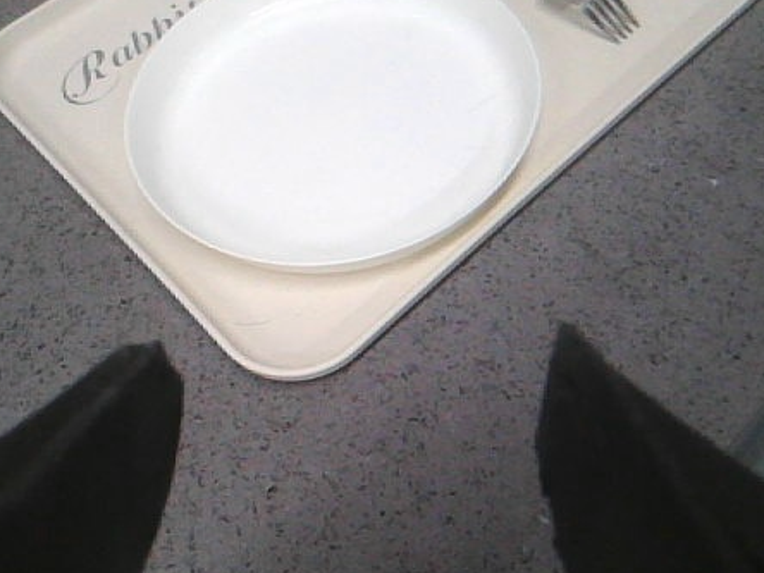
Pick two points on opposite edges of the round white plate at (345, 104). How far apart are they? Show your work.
True span ≈ 18.1 cm
Opposite edges: (128, 111), (537, 111)
Apparent span = 537 − 128 = 409 px
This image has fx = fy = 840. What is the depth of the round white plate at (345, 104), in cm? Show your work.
Distance from the camera = focal length × true span / apparent span = 840 × 18.1 / 409 = 37.2 cm
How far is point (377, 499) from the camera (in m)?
0.287
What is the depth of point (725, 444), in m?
0.283
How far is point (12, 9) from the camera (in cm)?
46.9
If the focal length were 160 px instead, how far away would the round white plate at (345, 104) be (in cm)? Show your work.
Distance from the camera = focal length × true span / apparent span = 160 × 18.1 / 409 = 7.1 cm
